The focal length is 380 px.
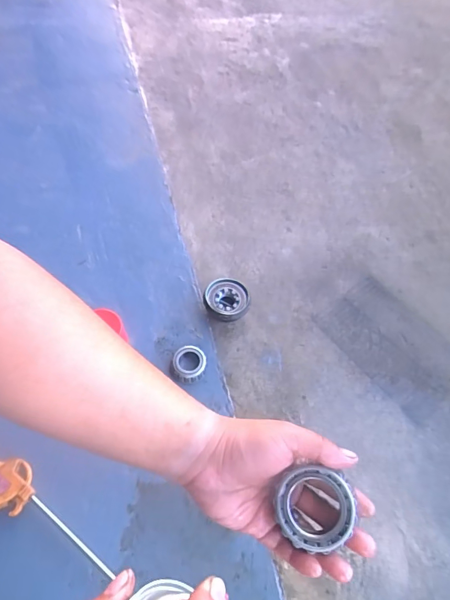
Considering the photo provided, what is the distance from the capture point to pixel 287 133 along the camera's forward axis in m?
0.893

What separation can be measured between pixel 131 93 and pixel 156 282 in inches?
23.71

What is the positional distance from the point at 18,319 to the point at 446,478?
1.756ft

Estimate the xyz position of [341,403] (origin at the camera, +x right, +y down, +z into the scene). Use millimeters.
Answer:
(168, 148, 548)

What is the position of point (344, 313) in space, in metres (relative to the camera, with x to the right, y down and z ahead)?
(0.198, 0.022, 0.633)

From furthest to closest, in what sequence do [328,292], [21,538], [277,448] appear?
1. [328,292]
2. [21,538]
3. [277,448]

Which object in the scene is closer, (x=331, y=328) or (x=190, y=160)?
(x=331, y=328)

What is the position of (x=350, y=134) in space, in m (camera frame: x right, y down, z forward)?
(0.295, -0.390, 0.901)

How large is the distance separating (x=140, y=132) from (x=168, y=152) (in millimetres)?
103

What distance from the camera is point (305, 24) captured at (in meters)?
1.220

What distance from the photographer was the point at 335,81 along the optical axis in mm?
1027

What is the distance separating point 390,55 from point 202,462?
126.7 cm

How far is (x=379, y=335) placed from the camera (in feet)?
2.010

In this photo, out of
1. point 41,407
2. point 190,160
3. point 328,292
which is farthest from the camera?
point 190,160

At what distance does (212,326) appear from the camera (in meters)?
0.606

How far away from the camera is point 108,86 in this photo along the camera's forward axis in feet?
3.247

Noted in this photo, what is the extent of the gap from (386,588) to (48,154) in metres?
0.926

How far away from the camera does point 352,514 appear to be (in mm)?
297

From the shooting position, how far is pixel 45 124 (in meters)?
0.869

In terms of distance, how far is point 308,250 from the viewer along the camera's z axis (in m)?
0.705

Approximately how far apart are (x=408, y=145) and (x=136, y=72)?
70.8 centimetres

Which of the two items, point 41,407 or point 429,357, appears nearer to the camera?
point 41,407

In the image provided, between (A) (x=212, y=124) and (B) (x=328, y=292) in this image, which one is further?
(A) (x=212, y=124)
